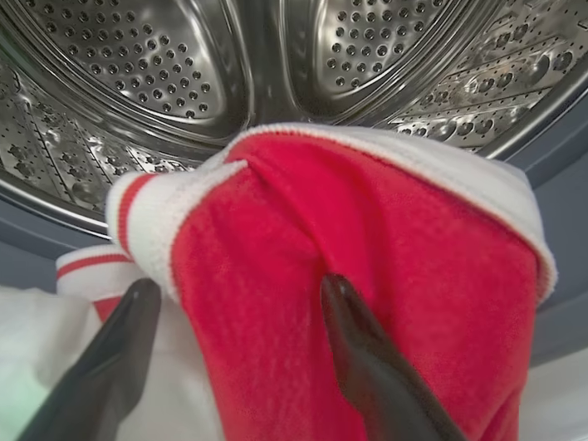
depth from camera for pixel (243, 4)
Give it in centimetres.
37
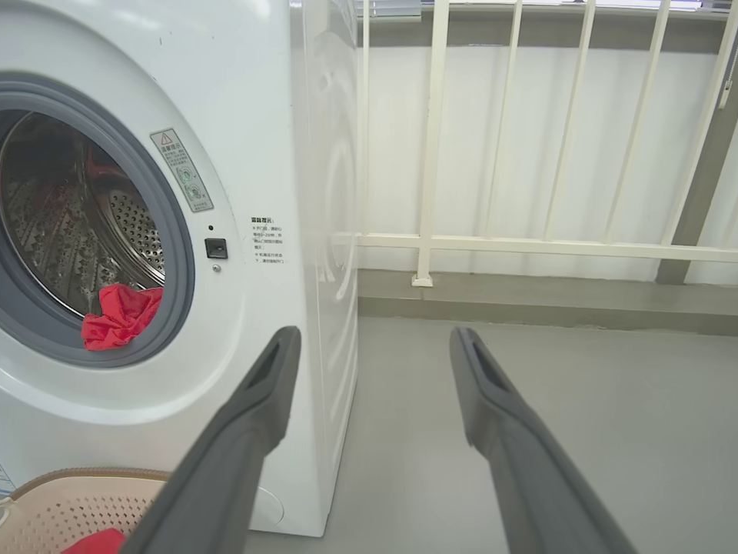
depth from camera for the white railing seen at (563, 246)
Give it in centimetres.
116
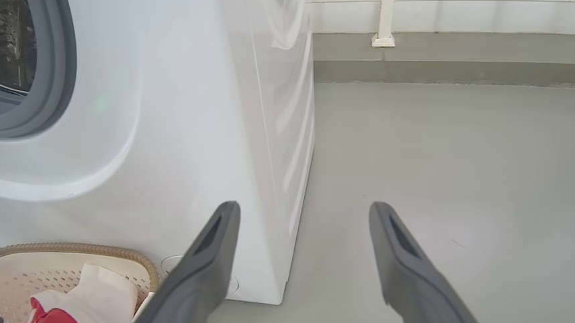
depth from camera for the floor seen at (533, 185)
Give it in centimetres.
57
